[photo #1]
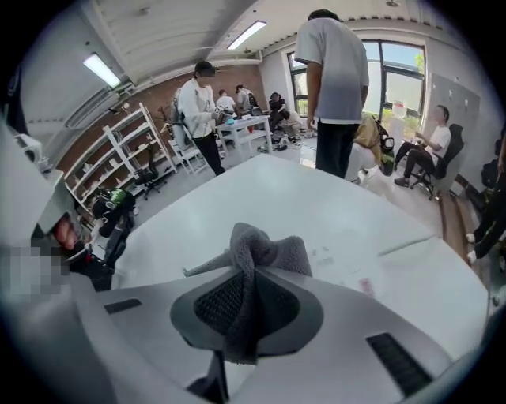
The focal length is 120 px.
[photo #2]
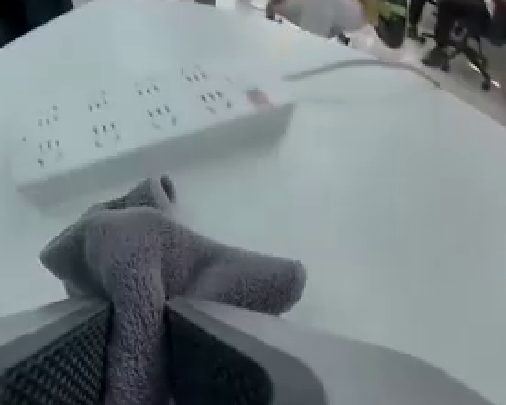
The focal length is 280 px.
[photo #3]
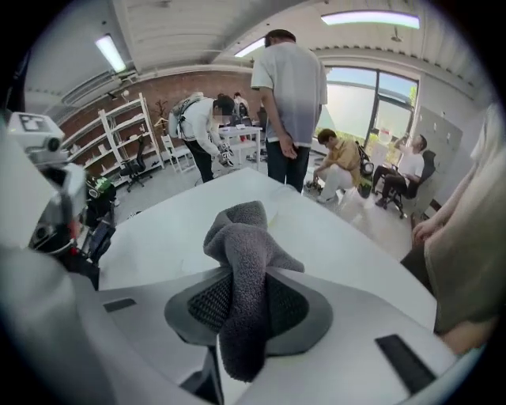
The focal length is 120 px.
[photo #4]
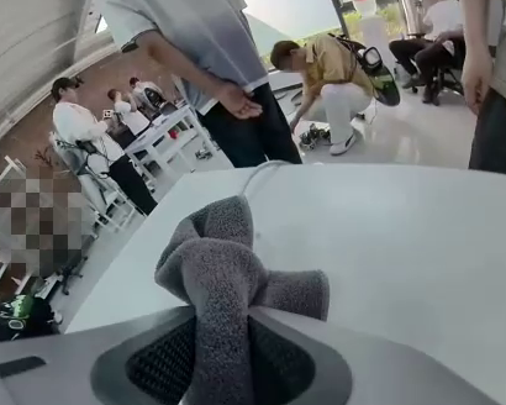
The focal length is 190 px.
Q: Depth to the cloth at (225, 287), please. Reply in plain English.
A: 86 millimetres or so.
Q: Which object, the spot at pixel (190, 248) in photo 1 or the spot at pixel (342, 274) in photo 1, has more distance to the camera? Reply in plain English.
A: It would be the spot at pixel (190, 248) in photo 1.
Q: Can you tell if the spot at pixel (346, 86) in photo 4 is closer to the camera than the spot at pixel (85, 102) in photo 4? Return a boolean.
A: True
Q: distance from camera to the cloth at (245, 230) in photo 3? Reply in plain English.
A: Estimated at 100 millimetres.
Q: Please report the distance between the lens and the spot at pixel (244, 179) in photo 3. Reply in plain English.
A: Around 443 millimetres.
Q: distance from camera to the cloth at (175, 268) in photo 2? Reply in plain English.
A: It's about 107 millimetres away.
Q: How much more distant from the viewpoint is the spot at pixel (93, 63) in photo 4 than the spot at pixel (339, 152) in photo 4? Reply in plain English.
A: 829 millimetres, approximately.
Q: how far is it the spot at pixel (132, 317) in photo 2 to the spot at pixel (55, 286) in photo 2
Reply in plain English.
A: Straight line: 101 millimetres.
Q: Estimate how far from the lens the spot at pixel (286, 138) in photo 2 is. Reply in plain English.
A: That's 240 millimetres.
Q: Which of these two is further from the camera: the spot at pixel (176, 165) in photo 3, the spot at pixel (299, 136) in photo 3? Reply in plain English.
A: The spot at pixel (176, 165) in photo 3, it's more distant.
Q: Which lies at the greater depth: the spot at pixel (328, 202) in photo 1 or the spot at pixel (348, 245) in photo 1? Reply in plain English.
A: That's the spot at pixel (328, 202) in photo 1.
